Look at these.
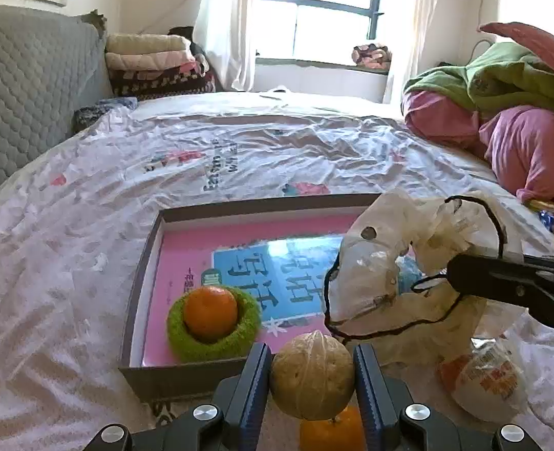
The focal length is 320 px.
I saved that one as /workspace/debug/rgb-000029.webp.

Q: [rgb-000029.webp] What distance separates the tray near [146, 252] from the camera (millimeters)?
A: 287mm
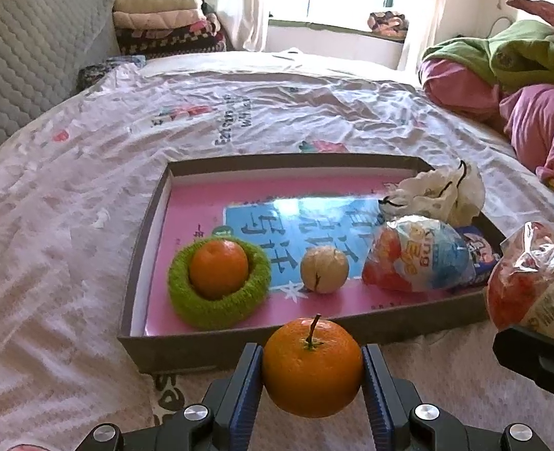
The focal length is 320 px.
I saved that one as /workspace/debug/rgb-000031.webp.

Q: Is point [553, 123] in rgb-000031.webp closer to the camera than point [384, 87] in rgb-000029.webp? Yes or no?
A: yes
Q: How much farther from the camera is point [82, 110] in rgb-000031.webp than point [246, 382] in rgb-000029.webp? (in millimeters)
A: 482mm
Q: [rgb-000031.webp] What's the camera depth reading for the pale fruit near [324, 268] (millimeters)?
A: 202mm
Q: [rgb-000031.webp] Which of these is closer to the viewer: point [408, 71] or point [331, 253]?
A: point [331, 253]
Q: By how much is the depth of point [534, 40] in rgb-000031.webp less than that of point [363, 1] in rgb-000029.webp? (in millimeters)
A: 2386mm
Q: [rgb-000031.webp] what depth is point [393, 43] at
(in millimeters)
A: 2550mm
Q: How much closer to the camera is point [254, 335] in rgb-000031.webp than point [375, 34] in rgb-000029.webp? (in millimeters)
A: 2929mm
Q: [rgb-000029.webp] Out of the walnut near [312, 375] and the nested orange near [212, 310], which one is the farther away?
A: the nested orange
